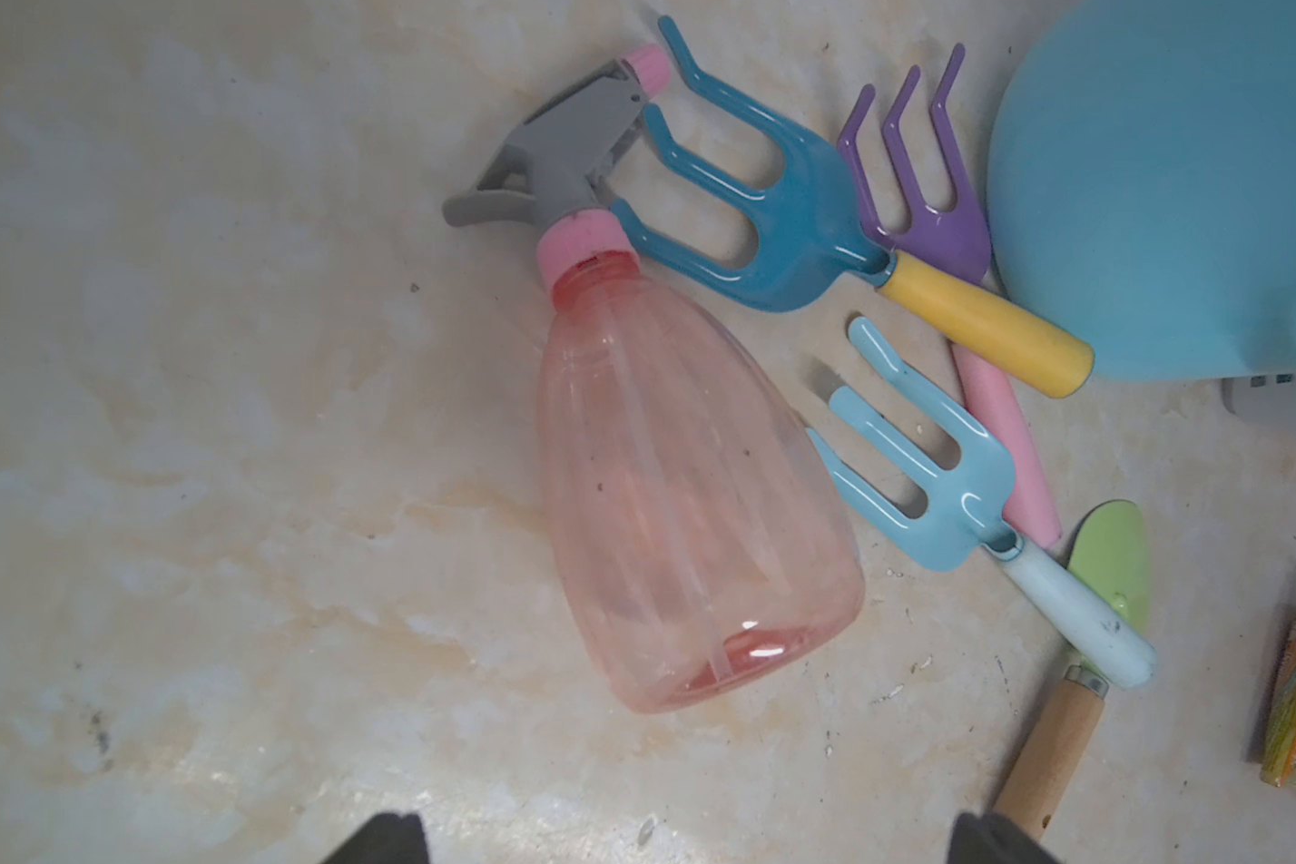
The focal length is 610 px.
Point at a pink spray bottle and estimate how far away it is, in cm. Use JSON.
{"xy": [706, 556], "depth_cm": 15.1}
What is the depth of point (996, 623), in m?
0.305
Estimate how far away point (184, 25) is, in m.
0.169
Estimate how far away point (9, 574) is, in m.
0.156
